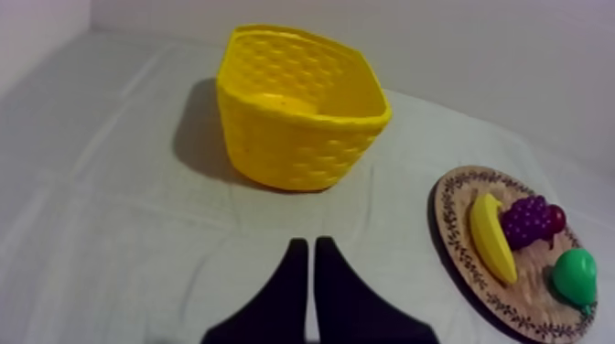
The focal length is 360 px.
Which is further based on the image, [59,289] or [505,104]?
[505,104]

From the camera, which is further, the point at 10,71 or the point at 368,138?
the point at 10,71

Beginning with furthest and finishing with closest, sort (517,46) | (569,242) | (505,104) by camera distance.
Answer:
(505,104)
(517,46)
(569,242)

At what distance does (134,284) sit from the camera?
0.270 metres

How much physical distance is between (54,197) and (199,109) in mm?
242

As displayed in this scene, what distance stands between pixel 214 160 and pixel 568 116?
0.837 metres

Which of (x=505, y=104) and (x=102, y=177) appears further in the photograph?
(x=505, y=104)

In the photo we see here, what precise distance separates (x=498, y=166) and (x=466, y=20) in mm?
291

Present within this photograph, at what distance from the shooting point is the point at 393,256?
377 mm

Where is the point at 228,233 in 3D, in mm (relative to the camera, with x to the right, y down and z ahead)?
(-78, 58, 343)

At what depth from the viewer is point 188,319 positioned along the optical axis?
26.2cm

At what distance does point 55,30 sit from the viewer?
1.612ft

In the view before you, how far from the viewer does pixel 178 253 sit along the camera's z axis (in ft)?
1.010

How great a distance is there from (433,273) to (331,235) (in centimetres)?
12.5

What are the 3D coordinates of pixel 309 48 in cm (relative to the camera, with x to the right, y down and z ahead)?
(0.4, -18.8, 50.6)

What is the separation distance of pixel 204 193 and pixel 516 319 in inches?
15.16

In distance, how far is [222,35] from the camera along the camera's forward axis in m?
0.633

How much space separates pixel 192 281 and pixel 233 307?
4.4 cm

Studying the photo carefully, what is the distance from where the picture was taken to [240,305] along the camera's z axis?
0.938 feet

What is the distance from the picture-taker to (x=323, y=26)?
623mm

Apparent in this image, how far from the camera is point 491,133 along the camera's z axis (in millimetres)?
703

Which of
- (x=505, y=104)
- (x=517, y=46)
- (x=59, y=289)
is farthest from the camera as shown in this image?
(x=505, y=104)

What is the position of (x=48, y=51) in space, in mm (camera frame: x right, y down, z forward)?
(-473, -225, 489)
